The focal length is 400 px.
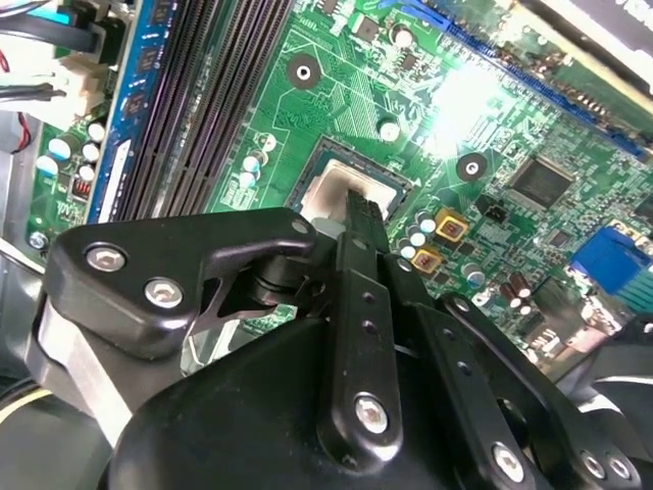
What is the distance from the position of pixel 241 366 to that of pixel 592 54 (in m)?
0.088

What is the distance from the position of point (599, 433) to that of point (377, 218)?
3.59 inches

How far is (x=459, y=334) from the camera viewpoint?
95 millimetres

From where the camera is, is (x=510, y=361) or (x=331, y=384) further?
(x=510, y=361)

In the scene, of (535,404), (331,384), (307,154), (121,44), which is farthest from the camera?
(307,154)

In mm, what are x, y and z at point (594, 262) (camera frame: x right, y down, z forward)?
(116, 9, 173)

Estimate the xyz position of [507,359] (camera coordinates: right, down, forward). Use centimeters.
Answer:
(4.8, 3.1, 10.5)

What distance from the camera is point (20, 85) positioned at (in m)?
0.117

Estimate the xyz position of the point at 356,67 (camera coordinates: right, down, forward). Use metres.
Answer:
(0.011, -0.063, 0.144)

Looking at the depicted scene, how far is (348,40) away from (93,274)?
11.5 cm

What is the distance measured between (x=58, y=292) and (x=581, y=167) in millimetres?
180

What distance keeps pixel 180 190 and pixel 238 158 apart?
0.027 metres

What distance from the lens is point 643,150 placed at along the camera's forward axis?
151 millimetres

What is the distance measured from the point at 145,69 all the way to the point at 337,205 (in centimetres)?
8.3

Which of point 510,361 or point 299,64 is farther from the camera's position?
point 299,64

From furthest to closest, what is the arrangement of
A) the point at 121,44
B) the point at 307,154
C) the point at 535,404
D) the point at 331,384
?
the point at 307,154 → the point at 121,44 → the point at 535,404 → the point at 331,384

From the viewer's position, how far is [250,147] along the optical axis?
0.160 m

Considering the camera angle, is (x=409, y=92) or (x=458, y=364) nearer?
(x=458, y=364)

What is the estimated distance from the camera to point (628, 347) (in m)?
0.134

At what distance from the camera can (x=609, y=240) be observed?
6.74 inches

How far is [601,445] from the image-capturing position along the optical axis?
90 mm

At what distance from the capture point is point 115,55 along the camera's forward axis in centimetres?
13.1

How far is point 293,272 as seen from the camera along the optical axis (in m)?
0.108
